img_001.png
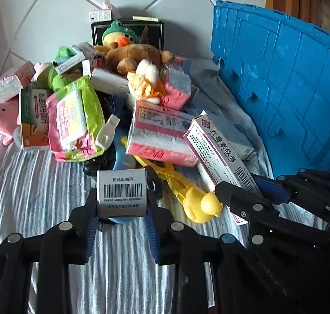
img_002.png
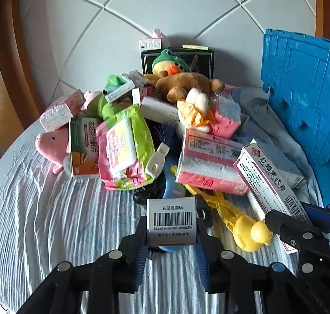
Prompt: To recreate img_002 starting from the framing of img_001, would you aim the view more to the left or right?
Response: left

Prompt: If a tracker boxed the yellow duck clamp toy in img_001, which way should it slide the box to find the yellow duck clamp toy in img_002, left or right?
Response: right

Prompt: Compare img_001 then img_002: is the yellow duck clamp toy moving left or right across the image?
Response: right

